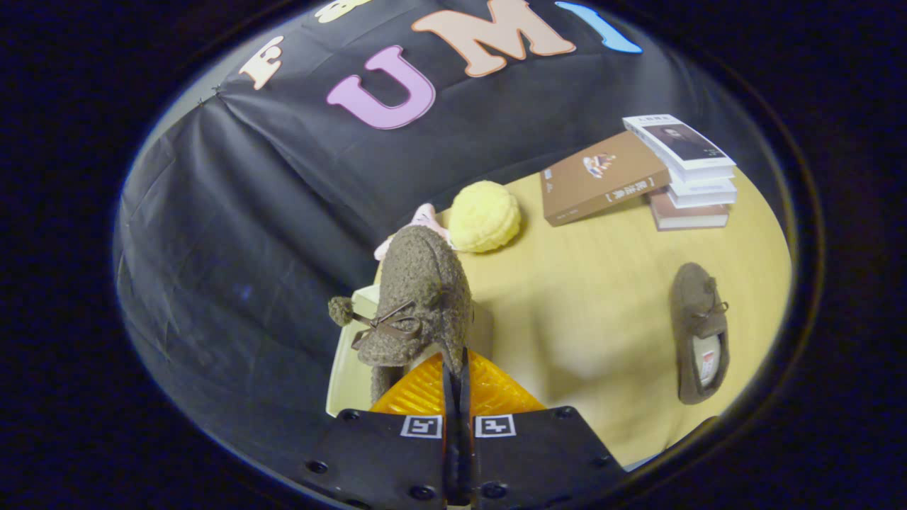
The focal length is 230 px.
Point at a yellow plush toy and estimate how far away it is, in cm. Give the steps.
Location: (483, 227)
Opposite edges: (449, 222), (519, 209)
Size in the image = √((519 - 449)² + (222 - 209)²) = 71 px
Actual size ≈ 14.3 cm
Depth = focal length · actual size / size in the image = 230 · 14.3 / 71 = 46.3 cm
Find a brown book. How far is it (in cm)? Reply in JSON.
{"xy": [584, 185], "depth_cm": 37.7}
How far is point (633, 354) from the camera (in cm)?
24.1
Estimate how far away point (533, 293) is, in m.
0.39
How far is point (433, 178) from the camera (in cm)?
72.2
